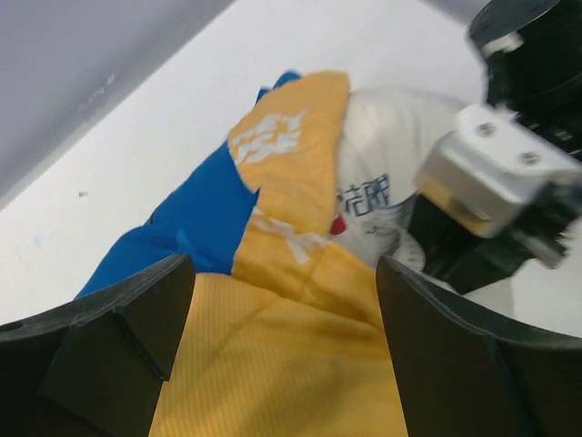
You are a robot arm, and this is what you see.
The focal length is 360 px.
From the camera, how far is the pillowcase seen at x=291, y=364, in centimetres?
Answer: 16.5 centimeters.
Estimate depth: pixel x=499, y=25. (in centimetres)
Answer: 17.5 centimeters.
I'd like the distance from the camera to pixel x=25, y=128. (in centimetres)
Answer: 47.0 centimeters.
Relative to the camera, is pixel x=290, y=218 farther off than pixel x=267, y=15? (yes/no)
Answer: No.
How far from the camera would you say pixel x=450, y=198 is, in centimetres?
Answer: 14.4 centimeters.
Give me the range from the camera to pixel x=100, y=46. (in centimetres)
Answer: 48.7 centimeters.
What's the camera's distance to pixel x=155, y=299, in centimetres?
Answer: 10.9 centimeters.
